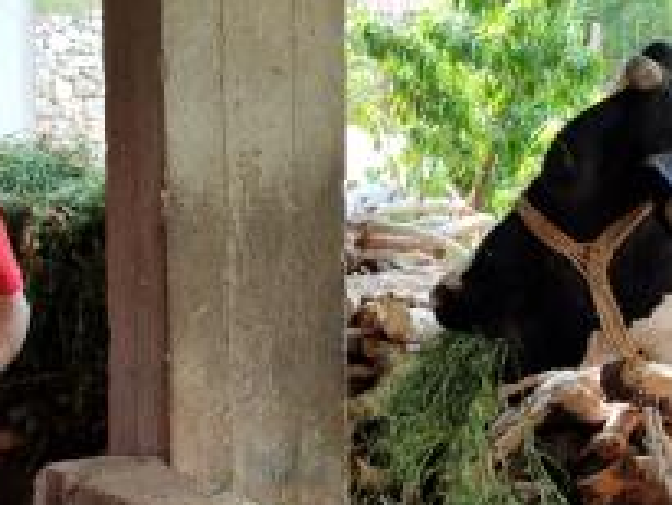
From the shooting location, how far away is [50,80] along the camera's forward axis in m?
22.0

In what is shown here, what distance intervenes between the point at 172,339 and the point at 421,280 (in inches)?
129

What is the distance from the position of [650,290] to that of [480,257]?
405 mm

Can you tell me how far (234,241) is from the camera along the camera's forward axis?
3612 millimetres

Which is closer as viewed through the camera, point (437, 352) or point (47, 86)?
point (437, 352)

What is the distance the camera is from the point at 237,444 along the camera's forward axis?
12.0 feet

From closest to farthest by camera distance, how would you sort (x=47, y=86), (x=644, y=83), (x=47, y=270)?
(x=644, y=83)
(x=47, y=270)
(x=47, y=86)

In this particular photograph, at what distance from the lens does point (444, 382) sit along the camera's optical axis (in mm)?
3498

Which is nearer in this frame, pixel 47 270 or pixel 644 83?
pixel 644 83

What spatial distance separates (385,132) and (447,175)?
269 cm

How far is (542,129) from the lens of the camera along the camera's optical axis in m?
12.3

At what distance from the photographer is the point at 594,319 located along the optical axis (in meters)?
3.41

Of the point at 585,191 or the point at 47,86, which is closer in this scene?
the point at 585,191

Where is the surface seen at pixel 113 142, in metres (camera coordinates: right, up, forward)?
(-0.55, 0.27, 3.74)

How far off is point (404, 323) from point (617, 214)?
2.74 meters

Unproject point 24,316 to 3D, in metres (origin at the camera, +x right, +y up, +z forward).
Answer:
(-0.82, -0.17, 4.00)

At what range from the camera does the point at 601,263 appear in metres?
3.38

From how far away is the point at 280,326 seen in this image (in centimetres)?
371

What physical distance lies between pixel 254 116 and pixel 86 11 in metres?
19.8

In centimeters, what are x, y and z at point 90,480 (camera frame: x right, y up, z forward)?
(-58, -54, 359)

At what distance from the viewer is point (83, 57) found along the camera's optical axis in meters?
22.2

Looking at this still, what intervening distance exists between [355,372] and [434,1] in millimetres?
9758

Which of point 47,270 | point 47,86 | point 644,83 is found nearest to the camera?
point 644,83
